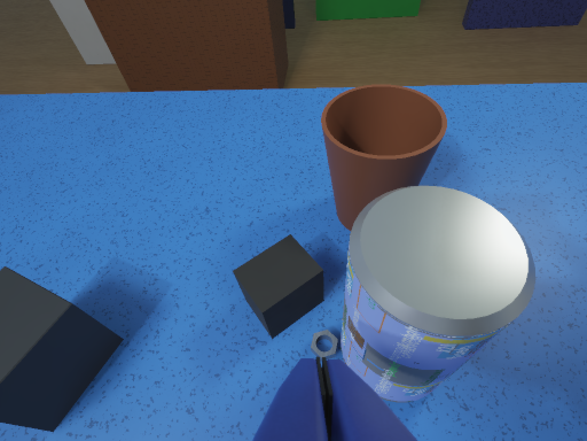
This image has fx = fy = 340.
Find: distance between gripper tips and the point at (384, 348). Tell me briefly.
roughly 4.7 cm

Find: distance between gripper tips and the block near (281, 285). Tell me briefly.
roughly 10.4 cm

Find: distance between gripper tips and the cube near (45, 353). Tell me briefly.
roughly 16.8 cm

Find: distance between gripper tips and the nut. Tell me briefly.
roughly 12.5 cm

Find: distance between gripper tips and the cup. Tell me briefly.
roughly 20.9 cm

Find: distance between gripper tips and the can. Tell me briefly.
roughly 4.7 cm

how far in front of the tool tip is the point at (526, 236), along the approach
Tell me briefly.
Looks like 16.4 cm.

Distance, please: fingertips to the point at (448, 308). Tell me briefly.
Roughly 4.7 cm.

